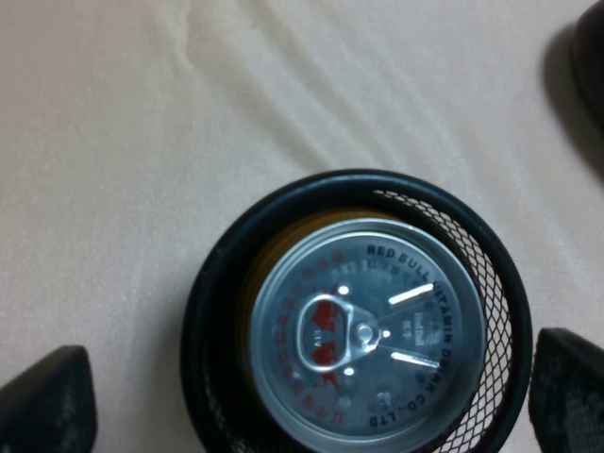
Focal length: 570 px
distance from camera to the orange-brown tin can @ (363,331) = 14.3 centimetres
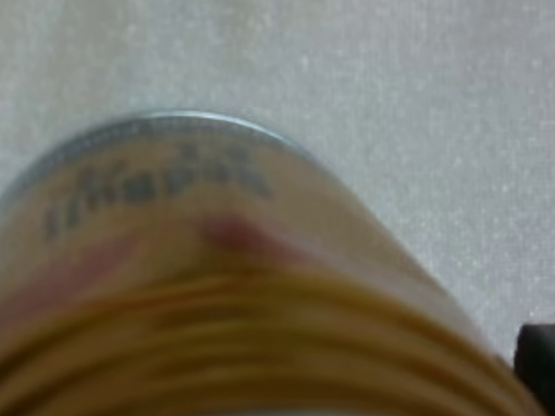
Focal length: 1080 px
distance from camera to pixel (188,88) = 15.8 centimetres
